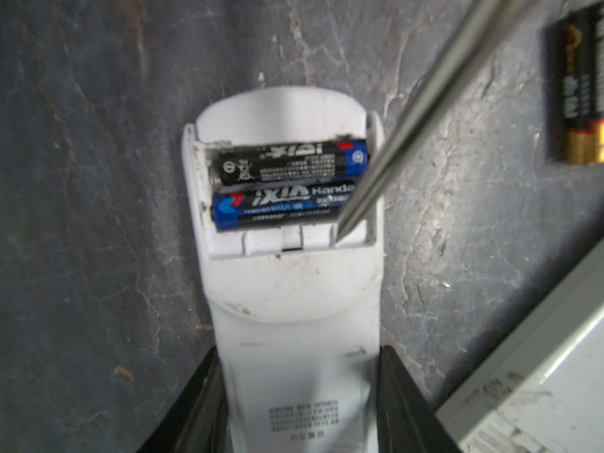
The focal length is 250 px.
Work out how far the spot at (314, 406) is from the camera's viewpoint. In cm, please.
8.9 cm
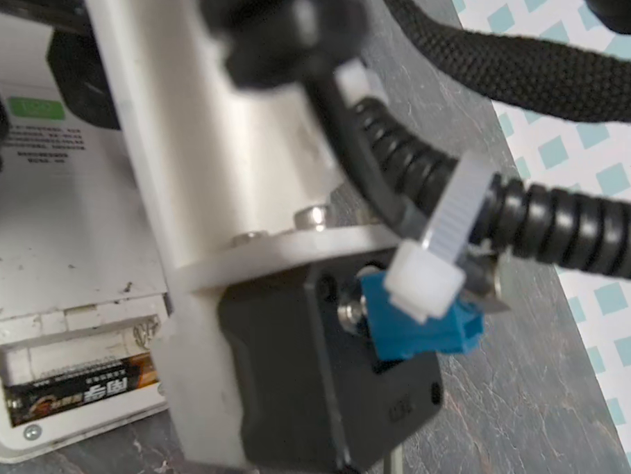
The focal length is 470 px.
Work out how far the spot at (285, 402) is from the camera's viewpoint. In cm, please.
7.4 cm
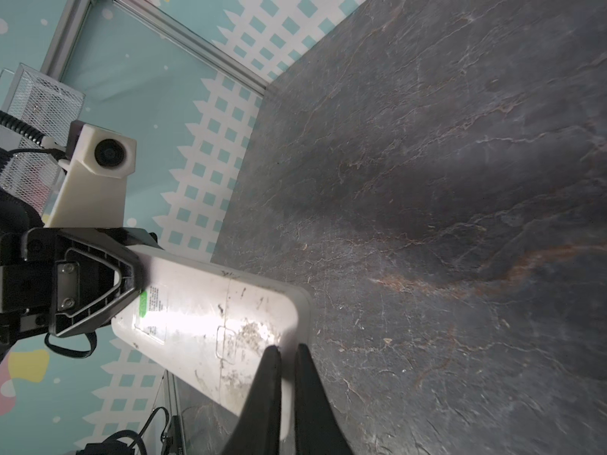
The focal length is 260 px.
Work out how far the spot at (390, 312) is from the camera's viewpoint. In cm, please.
19.7 cm
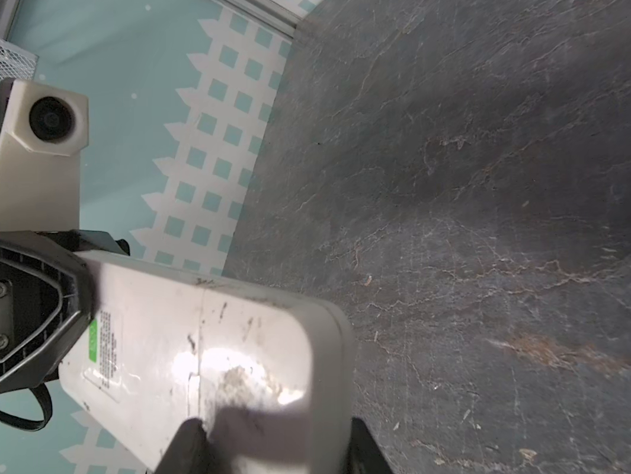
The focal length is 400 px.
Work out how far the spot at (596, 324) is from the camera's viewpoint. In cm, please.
16.8 cm
